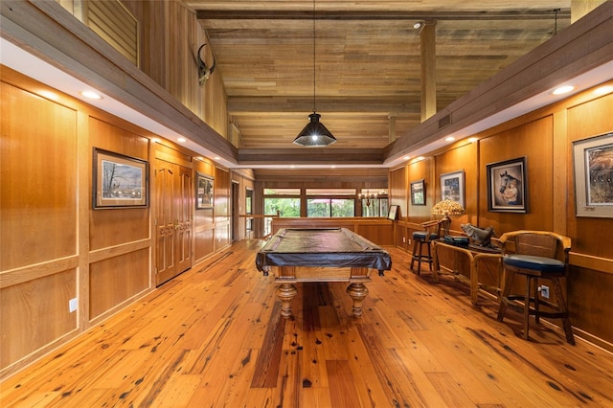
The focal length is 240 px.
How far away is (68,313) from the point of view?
7.73 ft

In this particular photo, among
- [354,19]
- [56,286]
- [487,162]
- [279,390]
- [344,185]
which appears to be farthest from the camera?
[344,185]

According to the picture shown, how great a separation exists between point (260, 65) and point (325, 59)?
1.66m

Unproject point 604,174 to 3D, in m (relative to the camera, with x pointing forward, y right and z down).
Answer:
(2.14, 2.64, -0.26)

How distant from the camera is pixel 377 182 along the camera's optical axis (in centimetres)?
1109

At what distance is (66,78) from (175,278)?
131 inches

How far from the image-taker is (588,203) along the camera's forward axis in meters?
2.28

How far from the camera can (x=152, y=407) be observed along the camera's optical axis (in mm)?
1583

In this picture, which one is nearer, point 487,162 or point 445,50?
point 487,162

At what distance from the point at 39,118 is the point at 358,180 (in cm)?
1012

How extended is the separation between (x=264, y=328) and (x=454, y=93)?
25.4ft

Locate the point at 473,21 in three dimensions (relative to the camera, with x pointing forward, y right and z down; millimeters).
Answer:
(4695, 3244, -3541)

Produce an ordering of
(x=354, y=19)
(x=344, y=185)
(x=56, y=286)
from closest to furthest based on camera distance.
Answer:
(x=56, y=286) < (x=354, y=19) < (x=344, y=185)

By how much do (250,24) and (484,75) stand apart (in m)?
5.82

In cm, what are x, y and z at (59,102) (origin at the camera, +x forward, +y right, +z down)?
(225, -229, -94)

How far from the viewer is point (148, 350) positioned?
2.21 metres

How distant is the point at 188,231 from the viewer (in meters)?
4.82

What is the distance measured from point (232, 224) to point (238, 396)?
285 inches

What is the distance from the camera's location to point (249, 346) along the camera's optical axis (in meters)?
2.25

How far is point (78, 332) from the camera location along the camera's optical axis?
244 centimetres

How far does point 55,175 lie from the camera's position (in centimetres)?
224

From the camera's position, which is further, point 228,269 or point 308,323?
point 228,269

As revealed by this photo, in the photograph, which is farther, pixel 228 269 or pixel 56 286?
pixel 228 269
